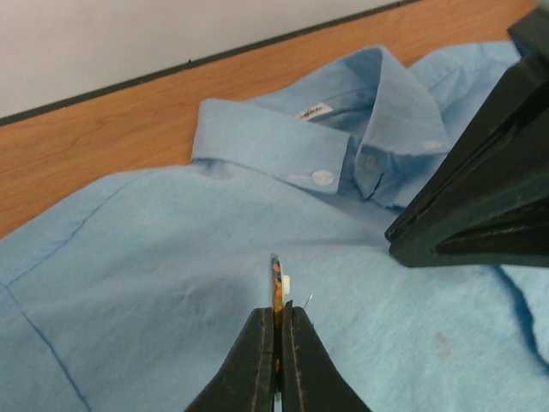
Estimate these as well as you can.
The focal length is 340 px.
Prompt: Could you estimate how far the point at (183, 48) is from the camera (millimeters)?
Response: 283 mm

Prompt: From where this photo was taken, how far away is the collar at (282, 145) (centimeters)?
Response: 20 cm

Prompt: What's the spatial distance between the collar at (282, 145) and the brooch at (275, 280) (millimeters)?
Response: 121 mm

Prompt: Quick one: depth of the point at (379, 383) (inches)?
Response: 6 in

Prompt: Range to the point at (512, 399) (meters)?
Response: 0.15 m

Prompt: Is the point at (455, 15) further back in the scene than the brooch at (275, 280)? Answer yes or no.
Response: yes

